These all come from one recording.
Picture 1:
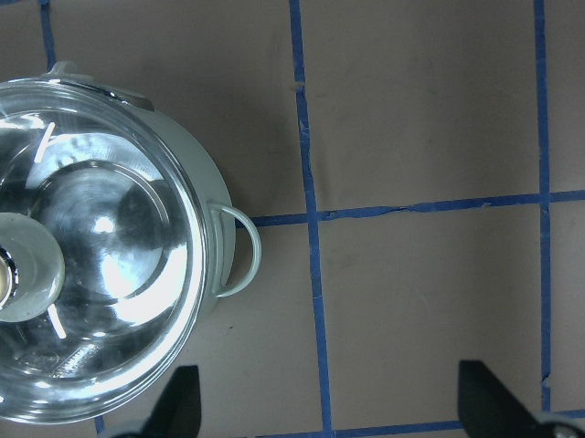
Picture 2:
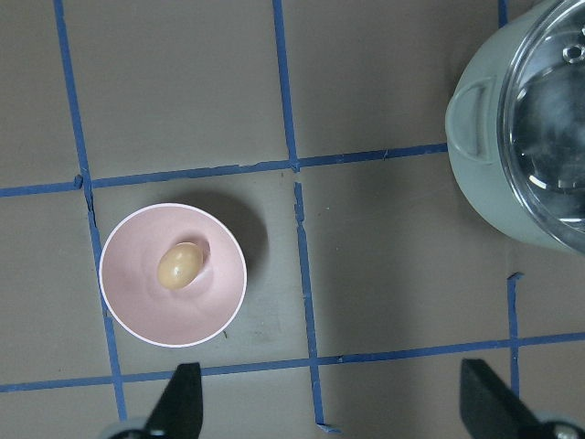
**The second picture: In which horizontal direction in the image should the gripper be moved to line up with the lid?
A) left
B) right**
B

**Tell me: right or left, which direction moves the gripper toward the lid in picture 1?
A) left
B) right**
A

